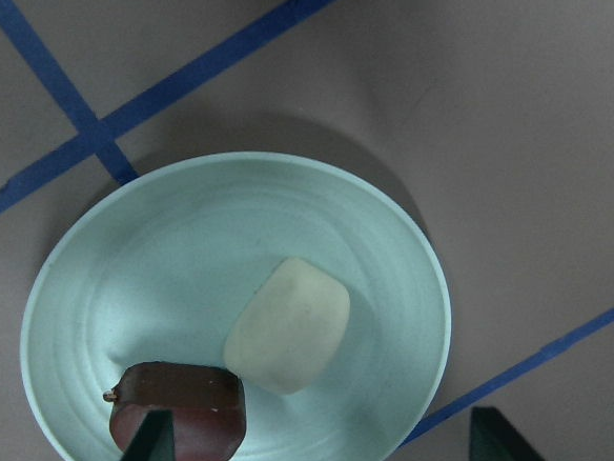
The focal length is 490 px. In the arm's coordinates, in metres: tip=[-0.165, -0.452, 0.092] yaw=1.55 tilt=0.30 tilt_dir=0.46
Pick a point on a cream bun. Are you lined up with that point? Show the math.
Cream bun: pixel (288, 326)
Spot straight below the gripper: (282, 307)
Offset right in the image ≈ 0.002 m
Offset up in the image ≈ -0.008 m
Image right, in the arm's axes = (cos(yaw), sin(yaw)) = (cos(1.55), sin(1.55)) = (0.021, 1.000)
Image up, in the arm's axes = (-sin(yaw), cos(yaw)) = (-1.000, 0.021)
Move = offset right × image right + offset up × image up = 0.002 × (0.021, 1.000) + (-0.008) × (-1.000, 0.021) = (0.008, 0.002) m
Goal = tip + move = (-0.165, -0.452) + (0.008, 0.002) = (-0.157, -0.450) m
Length of the move = √(0.008² + 0.002²) = 0.008 m
Lined up (within 0.02 m)? 0.008 < 0.02, so yes
